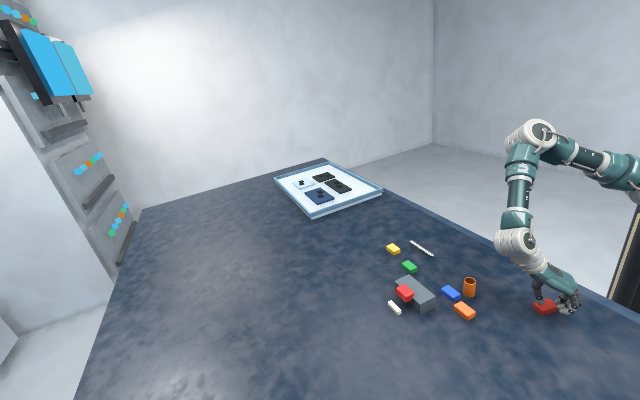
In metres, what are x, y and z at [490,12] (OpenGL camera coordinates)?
(2.046, 2.250, -3.409)

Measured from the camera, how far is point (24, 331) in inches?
86.24

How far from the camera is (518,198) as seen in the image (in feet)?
2.43

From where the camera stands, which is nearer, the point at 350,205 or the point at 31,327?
the point at 350,205

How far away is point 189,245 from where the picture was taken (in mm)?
1458

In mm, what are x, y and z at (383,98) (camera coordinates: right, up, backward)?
(952, 1521, -4257)

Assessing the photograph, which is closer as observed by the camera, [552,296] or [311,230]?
[552,296]

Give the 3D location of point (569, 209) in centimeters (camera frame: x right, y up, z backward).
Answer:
(223.1, -8.5, -254.1)

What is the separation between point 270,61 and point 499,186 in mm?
3022

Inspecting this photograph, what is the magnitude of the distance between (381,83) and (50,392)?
453.5 cm

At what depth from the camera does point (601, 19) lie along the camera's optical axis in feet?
8.42

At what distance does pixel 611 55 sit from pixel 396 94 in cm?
230.9

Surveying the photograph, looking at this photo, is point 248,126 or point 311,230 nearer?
point 311,230

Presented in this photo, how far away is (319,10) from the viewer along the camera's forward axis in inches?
137.44

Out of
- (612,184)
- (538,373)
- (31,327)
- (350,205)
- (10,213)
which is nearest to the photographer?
(538,373)

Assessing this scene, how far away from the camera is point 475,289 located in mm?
909

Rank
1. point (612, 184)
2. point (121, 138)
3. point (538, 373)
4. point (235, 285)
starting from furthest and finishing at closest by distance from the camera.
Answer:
point (121, 138), point (235, 285), point (612, 184), point (538, 373)

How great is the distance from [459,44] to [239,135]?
323.2 cm

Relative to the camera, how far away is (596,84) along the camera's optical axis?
107.62 inches

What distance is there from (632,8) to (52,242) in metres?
4.96

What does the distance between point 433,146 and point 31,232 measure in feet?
16.14

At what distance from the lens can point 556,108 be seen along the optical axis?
309.4 centimetres

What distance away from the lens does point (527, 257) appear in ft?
2.29
